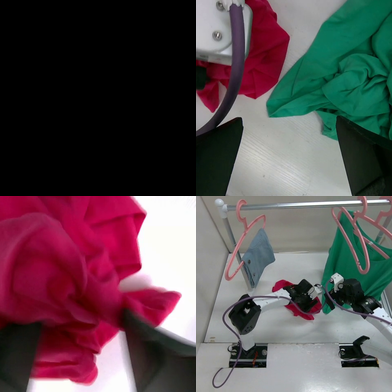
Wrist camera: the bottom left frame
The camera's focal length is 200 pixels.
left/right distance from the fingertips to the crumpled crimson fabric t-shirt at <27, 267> 2.7 centimeters to the left
